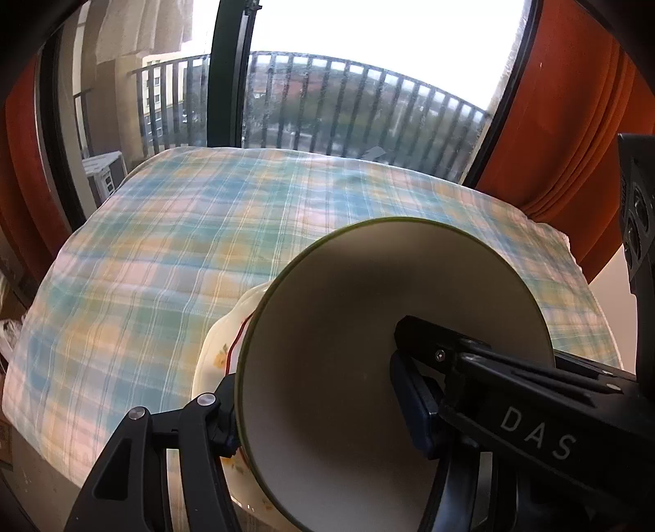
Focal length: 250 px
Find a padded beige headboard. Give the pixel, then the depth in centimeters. I'd need a view that shows the padded beige headboard, and this one doesn't.
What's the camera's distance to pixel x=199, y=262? Its depth is about 24.2 centimeters.
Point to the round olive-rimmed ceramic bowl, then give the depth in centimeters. x=369, y=348, 12.2 centimeters
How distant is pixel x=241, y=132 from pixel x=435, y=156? The distance is about 56.2 centimeters.
